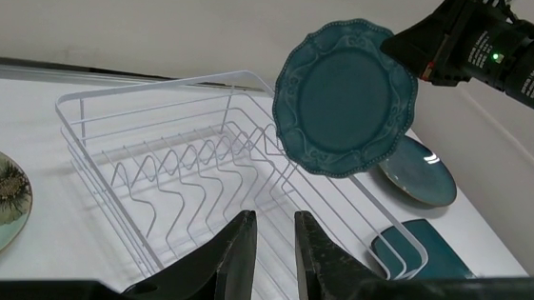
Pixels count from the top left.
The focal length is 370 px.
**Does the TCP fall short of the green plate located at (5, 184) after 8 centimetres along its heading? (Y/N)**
Y

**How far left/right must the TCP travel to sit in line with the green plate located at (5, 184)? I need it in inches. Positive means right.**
-12.4

